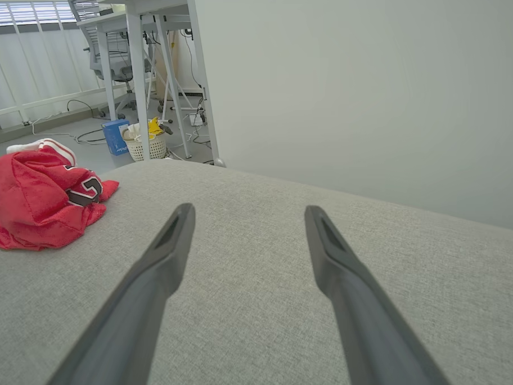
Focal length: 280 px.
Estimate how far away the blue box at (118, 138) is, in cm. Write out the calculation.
Actual span ≈ 20.8 cm
Edge pixels: (114, 121), (122, 153)
Span in the image = sqrt((122 - 114)^2 + (153 - 121)^2) = 33 px
Distance = focal length * actual span / span in the image = 280 * 20.8 / 33 = 176.5 cm
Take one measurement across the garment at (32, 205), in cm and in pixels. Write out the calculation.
Actual span ≈ 14.9 cm
Edge pixels: (3, 248), (70, 150)
Span in the image = sqrt((70 - 3)^2 + (248 - 150)^2) = 119 px
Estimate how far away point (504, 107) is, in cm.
39.3
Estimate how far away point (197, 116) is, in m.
2.217
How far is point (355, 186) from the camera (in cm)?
60.1
